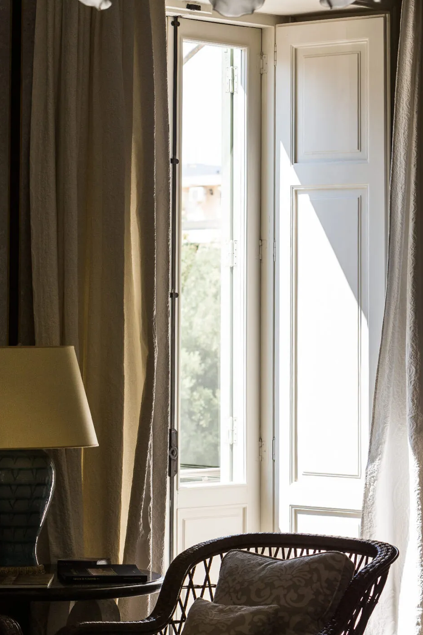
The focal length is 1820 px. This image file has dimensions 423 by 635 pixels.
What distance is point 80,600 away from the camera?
5229 millimetres

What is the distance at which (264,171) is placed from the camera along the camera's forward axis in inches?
313

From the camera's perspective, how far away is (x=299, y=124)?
7.78 metres

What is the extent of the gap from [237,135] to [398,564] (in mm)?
1981

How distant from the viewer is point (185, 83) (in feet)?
25.4

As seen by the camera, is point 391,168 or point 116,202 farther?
point 391,168

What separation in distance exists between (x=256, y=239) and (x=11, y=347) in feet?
8.69

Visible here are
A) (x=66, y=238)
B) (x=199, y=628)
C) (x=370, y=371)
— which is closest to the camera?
(x=199, y=628)

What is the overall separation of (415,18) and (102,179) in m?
1.77

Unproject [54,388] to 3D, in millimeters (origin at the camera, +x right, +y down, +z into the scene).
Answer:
(-472, 213, 5474)

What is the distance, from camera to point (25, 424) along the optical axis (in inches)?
211

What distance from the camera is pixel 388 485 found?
24.2 feet

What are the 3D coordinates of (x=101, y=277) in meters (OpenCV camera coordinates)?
(-0.39, -0.14, 6.46)

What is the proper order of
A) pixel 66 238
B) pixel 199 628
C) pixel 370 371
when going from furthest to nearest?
pixel 370 371, pixel 66 238, pixel 199 628

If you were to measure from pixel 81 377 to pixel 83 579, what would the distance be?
73 cm

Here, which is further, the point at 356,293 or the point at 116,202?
the point at 356,293

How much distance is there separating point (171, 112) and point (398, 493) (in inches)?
70.6

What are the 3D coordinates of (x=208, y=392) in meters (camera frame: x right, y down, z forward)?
(-0.01, 0.32, 7.82)

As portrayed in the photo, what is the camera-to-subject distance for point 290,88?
7799 mm

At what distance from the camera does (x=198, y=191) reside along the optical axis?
780 centimetres

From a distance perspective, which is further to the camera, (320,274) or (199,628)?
(320,274)

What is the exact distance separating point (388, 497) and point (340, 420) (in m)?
0.43

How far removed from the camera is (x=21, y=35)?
252 inches
